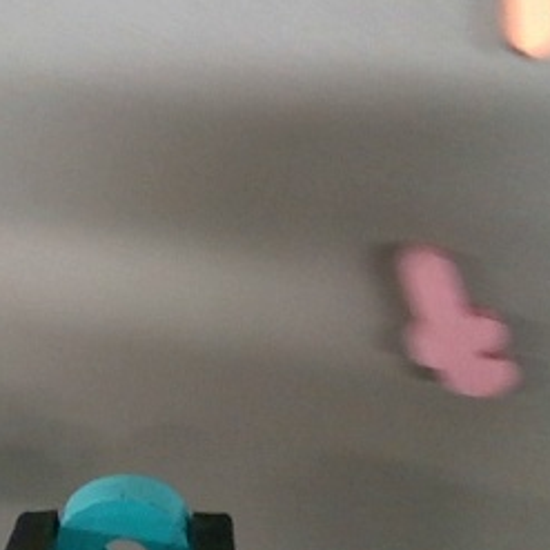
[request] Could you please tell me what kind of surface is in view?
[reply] A plain grey surface
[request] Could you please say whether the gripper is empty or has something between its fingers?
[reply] It has a teal curved piece between its fingers.
[request] Before I do anything, I need to know how wide the pinkish letter seen at <453, 326> is. (Unit: cm)
[reply] about 1.7 cm
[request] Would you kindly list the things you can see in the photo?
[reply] There is a pink piece with rounded lobes, part of an orange piece, and a teal curved piece between two black gripper fingers.
